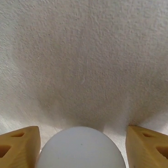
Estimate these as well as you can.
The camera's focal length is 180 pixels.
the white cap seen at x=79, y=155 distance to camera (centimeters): 6.9
